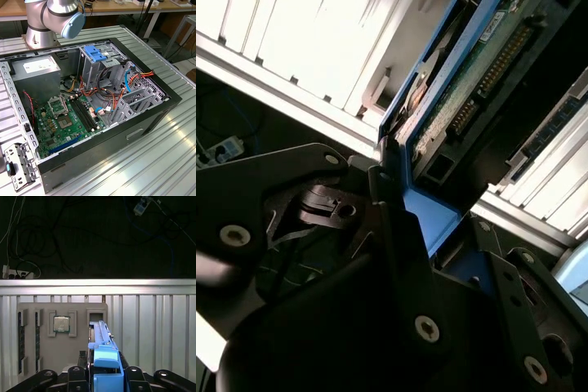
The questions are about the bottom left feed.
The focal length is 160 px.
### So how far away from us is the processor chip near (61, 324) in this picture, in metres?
0.356

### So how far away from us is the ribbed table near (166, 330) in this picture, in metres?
0.382

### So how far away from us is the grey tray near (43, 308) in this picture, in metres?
0.366

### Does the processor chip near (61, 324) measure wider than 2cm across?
yes

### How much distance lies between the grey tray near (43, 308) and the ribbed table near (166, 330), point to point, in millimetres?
292

